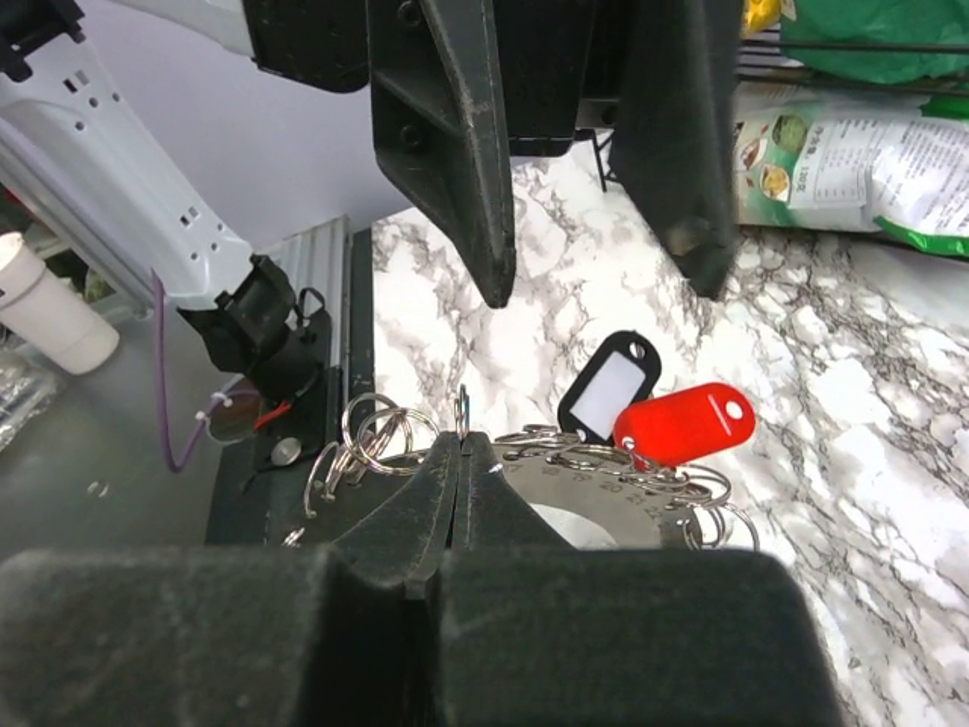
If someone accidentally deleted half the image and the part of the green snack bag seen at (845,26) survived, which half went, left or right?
left
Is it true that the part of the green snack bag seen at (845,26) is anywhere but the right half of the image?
no
